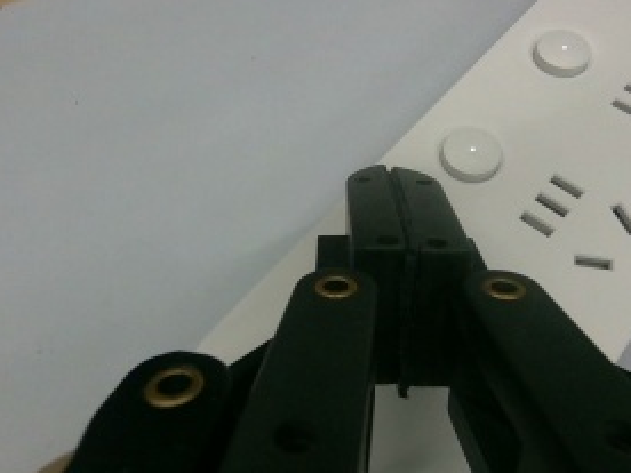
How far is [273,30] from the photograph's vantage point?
0.633 ft

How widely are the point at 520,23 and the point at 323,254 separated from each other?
9.7 centimetres

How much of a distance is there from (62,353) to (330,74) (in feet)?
0.41

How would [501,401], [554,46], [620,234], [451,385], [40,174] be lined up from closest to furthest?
1. [501,401]
2. [451,385]
3. [620,234]
4. [554,46]
5. [40,174]

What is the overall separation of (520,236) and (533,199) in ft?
0.03

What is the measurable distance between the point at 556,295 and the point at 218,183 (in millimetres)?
107

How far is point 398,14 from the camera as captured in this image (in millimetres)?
189

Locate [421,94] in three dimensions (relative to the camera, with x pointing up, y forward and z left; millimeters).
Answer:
(49, 169, -37)

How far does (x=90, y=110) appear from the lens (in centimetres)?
18.5

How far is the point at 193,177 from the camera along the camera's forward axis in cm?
16.5

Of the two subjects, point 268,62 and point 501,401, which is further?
point 268,62

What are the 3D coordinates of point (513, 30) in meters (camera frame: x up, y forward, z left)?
(0.059, 0.136, -0.056)

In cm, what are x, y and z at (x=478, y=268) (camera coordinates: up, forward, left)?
(-0.5, 8.2, -2.8)

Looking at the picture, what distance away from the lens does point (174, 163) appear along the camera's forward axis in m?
0.17

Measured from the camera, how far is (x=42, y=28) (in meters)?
0.21

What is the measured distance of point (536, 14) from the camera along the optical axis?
138 millimetres

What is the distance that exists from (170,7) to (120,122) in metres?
0.06

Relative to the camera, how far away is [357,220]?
0.287 ft

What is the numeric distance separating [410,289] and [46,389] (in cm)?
11.0

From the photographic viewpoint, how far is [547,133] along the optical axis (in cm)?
11.9

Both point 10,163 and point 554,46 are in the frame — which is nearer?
point 554,46

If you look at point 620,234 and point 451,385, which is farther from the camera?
point 620,234

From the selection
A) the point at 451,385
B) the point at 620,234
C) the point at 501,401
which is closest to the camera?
the point at 501,401
